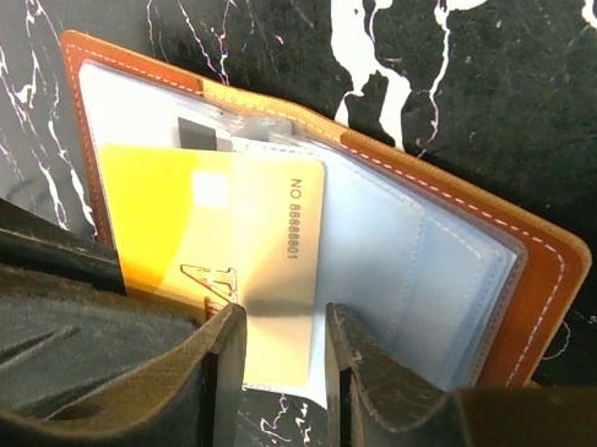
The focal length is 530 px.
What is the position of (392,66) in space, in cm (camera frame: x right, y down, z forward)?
(1.9, -3.2, 11.0)

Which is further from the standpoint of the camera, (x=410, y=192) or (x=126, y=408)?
(x=410, y=192)

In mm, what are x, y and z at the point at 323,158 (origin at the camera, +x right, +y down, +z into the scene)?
(6, -15, 124)

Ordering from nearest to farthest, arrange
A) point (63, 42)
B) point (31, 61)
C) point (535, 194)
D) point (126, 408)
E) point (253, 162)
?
1. point (126, 408)
2. point (535, 194)
3. point (253, 162)
4. point (63, 42)
5. point (31, 61)

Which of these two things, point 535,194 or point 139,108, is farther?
point 139,108

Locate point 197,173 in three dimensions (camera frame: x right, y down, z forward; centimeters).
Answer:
(-2.4, -1.2, 13.2)

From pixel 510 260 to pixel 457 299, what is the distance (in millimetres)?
17

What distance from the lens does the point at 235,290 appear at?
0.15 m

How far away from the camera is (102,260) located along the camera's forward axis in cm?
15.1

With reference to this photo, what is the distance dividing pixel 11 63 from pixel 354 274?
0.648 feet

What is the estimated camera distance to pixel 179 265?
0.480ft

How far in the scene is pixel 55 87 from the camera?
22.2 cm

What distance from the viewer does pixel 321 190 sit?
12.9 centimetres

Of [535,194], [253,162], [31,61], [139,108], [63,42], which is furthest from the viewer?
[31,61]

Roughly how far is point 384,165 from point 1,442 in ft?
0.30

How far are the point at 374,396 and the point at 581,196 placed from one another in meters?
0.05

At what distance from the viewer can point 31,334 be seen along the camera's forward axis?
139mm

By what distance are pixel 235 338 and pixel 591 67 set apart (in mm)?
95

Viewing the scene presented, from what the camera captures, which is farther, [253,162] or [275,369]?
[275,369]

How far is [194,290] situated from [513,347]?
0.09 m

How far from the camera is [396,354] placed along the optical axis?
133 millimetres

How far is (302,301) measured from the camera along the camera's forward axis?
0.15 meters

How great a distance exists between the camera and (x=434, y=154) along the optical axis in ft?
0.37
